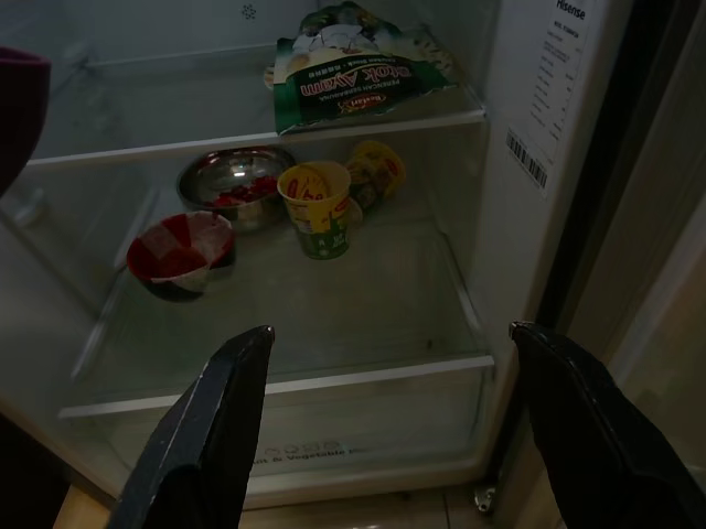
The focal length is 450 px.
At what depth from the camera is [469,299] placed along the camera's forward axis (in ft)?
1.641

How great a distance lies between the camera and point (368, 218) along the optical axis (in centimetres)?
60.7

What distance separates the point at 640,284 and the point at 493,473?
43.0 cm

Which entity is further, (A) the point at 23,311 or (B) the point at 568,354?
(A) the point at 23,311

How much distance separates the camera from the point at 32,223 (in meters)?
0.439

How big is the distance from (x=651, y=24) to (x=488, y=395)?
1.218ft

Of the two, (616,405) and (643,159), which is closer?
(616,405)

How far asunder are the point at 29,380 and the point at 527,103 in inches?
19.62

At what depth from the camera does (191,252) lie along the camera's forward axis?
55.9 centimetres

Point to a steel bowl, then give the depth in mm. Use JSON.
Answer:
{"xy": [234, 183], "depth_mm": 644}

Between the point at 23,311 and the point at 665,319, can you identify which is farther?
the point at 23,311

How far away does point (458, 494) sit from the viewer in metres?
0.611

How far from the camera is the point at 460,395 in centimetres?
47.0

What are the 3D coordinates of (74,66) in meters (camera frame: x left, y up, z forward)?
(0.333, 0.224, 0.527)

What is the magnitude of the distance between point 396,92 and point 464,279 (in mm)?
231

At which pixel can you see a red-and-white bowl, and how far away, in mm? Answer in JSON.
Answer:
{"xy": [180, 252], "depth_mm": 556}

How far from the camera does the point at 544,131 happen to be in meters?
0.285

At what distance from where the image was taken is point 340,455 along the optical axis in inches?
21.57

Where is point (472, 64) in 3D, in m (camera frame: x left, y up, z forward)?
(-0.108, 0.171, 0.398)
